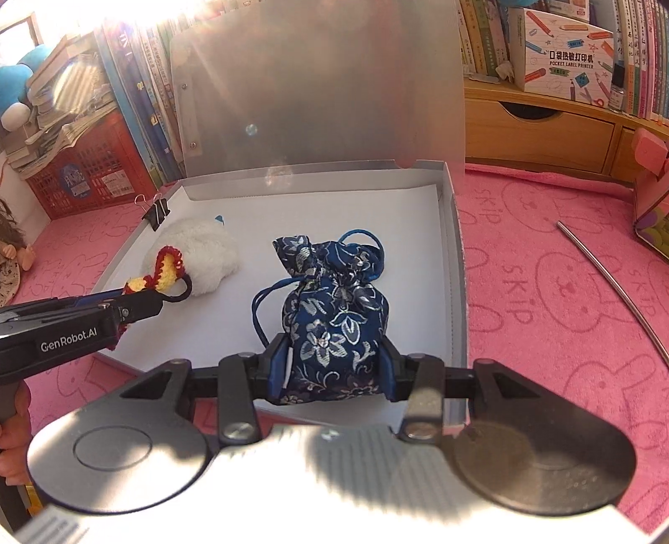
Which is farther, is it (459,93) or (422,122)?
(422,122)

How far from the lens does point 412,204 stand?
26.7 centimetres

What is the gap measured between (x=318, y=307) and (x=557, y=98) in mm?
328

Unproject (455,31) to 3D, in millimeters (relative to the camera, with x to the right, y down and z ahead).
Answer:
(111, -211, 203)

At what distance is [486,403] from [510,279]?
0.568ft

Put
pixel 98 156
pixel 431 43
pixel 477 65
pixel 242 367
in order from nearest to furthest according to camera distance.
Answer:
pixel 242 367
pixel 431 43
pixel 477 65
pixel 98 156

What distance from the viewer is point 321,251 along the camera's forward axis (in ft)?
0.478

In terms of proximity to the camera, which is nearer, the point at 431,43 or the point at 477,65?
the point at 431,43

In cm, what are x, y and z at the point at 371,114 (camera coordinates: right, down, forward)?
(3.9, -14.9, 27.8)

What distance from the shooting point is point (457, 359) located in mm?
151

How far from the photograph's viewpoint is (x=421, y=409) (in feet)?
0.213

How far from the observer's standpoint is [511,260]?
0.710 ft

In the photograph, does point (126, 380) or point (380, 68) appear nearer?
point (126, 380)

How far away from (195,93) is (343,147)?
18.5 centimetres

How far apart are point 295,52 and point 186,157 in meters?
0.177

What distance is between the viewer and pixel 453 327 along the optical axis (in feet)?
0.562

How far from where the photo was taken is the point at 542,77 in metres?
0.221

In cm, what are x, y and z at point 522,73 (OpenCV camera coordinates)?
(19.9, -20.1, 23.2)

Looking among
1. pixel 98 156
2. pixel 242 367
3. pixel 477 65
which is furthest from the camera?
pixel 98 156

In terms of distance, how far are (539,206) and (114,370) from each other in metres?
0.411

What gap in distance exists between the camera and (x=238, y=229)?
0.949 ft

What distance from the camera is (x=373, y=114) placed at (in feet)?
0.911

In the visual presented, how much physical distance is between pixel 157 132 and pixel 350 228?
0.976 feet
